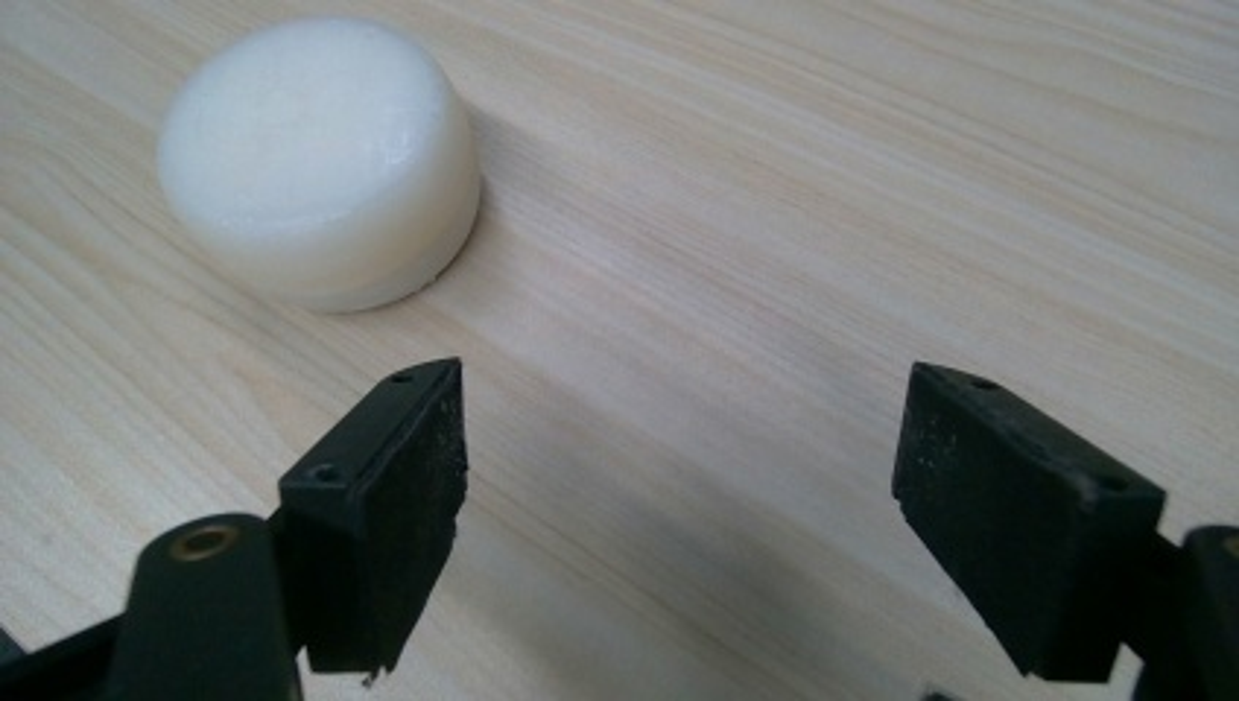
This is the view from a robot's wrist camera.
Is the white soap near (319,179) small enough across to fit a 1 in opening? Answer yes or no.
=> No.
